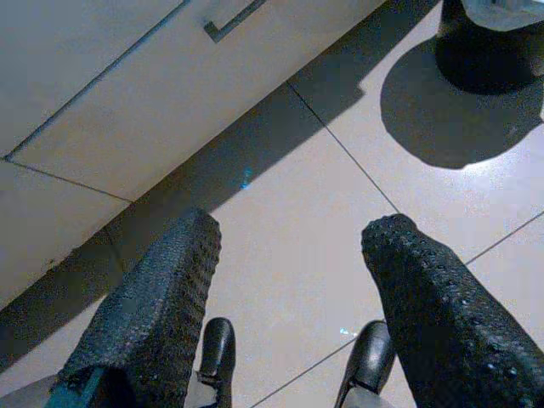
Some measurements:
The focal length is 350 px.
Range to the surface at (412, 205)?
I'd say 642 mm.
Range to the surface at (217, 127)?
I'd say 685 mm.
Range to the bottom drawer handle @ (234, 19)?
I'd say 469 mm.
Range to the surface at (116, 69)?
I'd say 447 mm.
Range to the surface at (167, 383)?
I'd say 65 mm.
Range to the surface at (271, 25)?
I'd say 530 mm.
